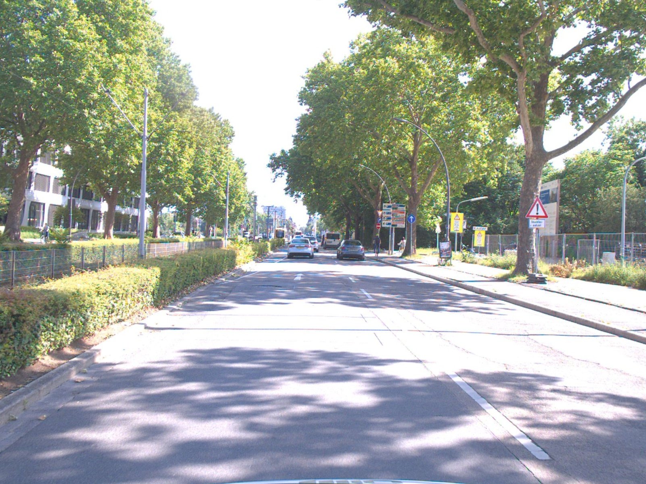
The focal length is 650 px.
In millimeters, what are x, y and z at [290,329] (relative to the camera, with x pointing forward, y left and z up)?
(10421, 523, -1332)

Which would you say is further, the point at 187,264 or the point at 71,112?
the point at 71,112

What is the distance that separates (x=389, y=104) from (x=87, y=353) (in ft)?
136

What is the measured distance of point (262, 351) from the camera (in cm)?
835

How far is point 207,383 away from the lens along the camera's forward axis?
21.8 feet

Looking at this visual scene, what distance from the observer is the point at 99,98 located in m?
46.2

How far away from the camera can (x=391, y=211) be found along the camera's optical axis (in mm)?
61135

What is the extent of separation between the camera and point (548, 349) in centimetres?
962

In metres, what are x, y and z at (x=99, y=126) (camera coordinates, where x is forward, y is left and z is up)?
(46.64, 16.03, 7.93)

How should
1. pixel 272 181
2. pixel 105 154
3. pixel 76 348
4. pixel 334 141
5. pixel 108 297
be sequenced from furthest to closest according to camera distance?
pixel 272 181, pixel 105 154, pixel 334 141, pixel 108 297, pixel 76 348

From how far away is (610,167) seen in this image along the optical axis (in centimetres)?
5231

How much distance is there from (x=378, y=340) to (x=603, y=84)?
19.7m

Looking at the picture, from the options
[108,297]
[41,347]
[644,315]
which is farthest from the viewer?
[644,315]

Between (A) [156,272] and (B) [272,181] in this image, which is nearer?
(A) [156,272]

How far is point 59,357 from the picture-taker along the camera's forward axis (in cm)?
741

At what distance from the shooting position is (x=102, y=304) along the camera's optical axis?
362 inches

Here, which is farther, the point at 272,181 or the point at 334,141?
the point at 272,181

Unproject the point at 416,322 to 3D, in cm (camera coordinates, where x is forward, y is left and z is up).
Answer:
(1167, -166, -136)

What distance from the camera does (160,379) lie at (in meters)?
6.67

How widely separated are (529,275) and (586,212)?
1239 inches

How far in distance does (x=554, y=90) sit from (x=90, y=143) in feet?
110

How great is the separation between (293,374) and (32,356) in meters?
2.71

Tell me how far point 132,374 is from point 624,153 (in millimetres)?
53244
